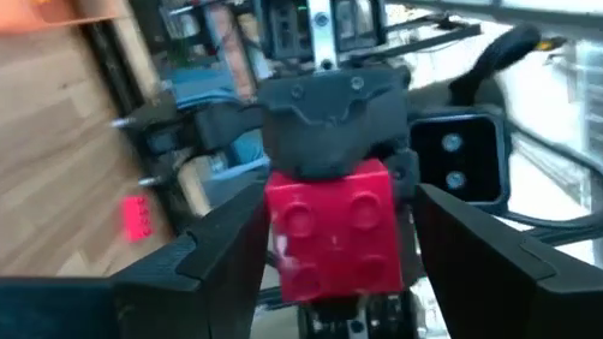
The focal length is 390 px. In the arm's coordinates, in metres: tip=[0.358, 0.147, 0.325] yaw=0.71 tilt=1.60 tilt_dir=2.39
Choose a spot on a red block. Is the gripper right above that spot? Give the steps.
Red block: pixel (333, 216)
Where the gripper would land: left of the image
Error right in the image ~ -0.002 m
Error up in the image ~ -0.008 m
Image right, in the arm's axes = (cos(yaw), sin(yaw)) = (cos(0.71), sin(0.71)) = (0.758, 0.652)
Image up, in the arm's axes = (-sin(yaw), cos(yaw)) = (-0.652, 0.758)
Move = error right * image right + error up * image up = -0.002 * (0.758, 0.652) + (-0.008) * (-0.652, 0.758) = (0.004, -0.007) m
Target = tip + move = (0.358, 0.147) + (0.004, -0.007) = (0.362, 0.140) m
Length of the move = sqrt(0.004**2 + (-0.007)**2) = 0.008 m
Lined up (within 0.02 m)? 0.008 < 0.02, so yes
